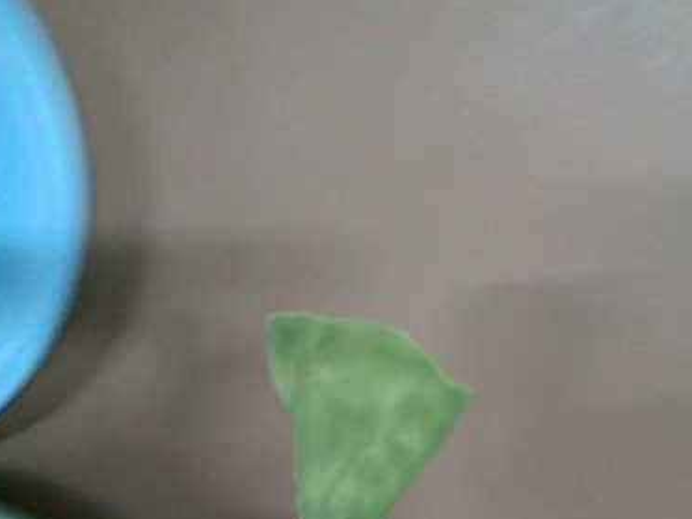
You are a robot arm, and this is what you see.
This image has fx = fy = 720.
Tell me the distance between the camera and the green lettuce leaf at column 361, row 432. (Unit: cm)
Answer: about 14.3cm
Compute the depth of the surface at column 624, row 23 in camera coordinates. (Unit: cm)
Answer: about 23.2cm
depth from camera for the surface at column 367, row 289
(Unit: cm)
Answer: about 25.2cm
How far from the camera would you say the surface at column 160, row 503 is in cm?
Answer: about 27.0cm
What distance separates the surface at column 86, row 239 from the camera in cm?
Answer: about 25.3cm
For this image, determine the depth of the surface at column 183, row 451. (Unit: cm)
Answer: about 26.6cm
Say whether the surface at column 391, row 103 is located less than 10cm from the camera that shot this. Write 1 for yes and 0 for no.
Answer: 0
Depth reading at the surface at column 462, row 237 in cm?
Answer: about 24.7cm
